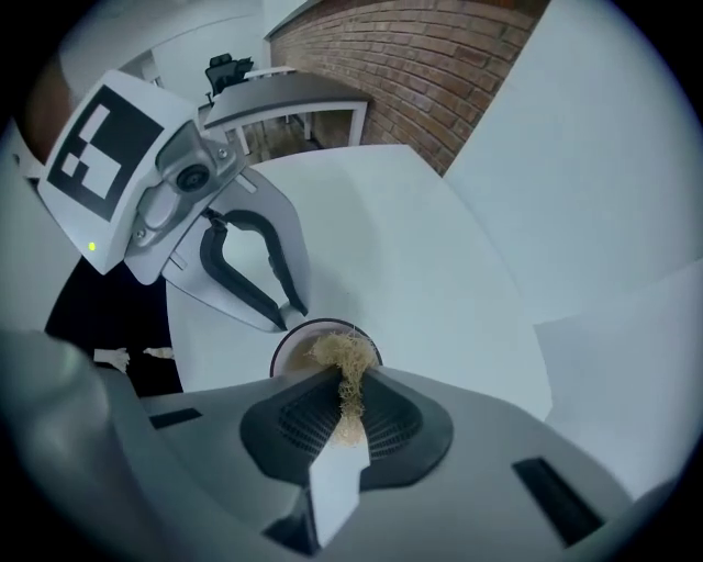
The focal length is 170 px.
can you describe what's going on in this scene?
a gripper at the bottom of the view is holding some pale, stringy stuff above a round, dark-rimmed container on a white table. a second gripper with black fingers and a black and white marker is on the left. behind them there's a desk, an office chair and a brick wall.
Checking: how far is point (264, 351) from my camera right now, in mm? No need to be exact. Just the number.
187
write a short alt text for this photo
a wrist-camera view of a gripper holding a clump of thin, stringy tan material over a round container on a white table.
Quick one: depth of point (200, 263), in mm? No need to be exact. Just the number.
85
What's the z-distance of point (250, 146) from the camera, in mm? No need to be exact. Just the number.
1352
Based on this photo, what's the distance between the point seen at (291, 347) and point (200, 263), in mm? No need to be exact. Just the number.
85
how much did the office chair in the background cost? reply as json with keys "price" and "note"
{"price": null, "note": "can't tell what the chair cost from a photo"}
